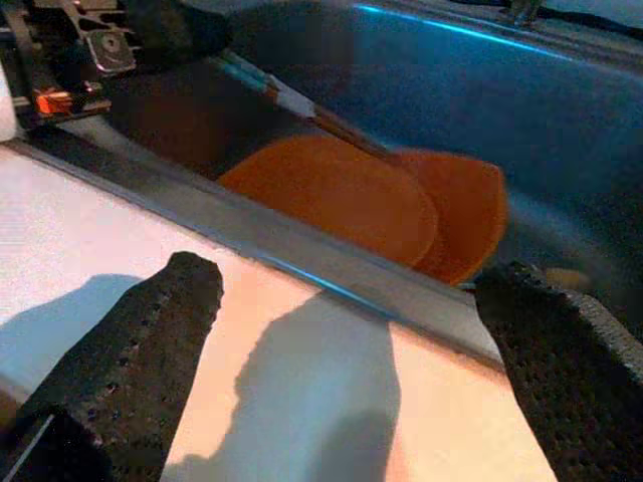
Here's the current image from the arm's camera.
- Let me know the depth of point (160, 400). Answer in mm. Roughly is fine.
- roughly 71mm
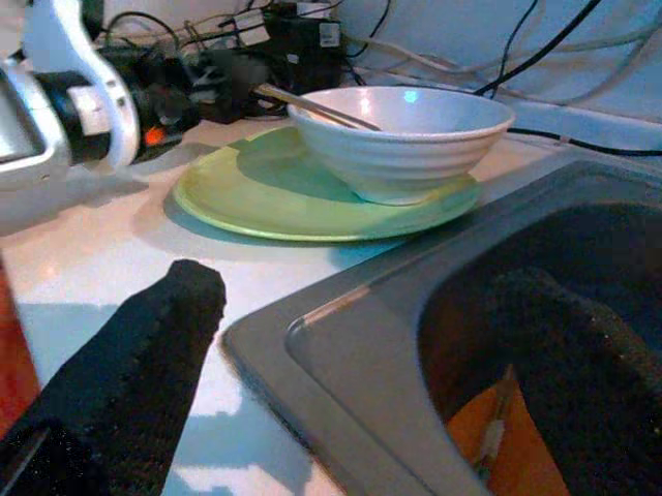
- Let me know the depth of point (133, 313). Answer in mm. Roughly is fine.
- roughly 72mm
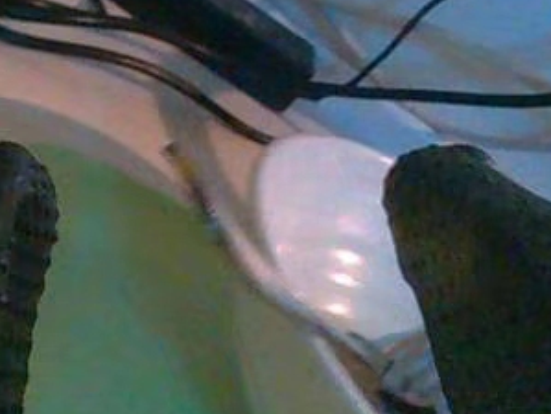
- Let me know the depth of point (65, 76). Answer in mm. Roughly is fine.
- roughly 311mm
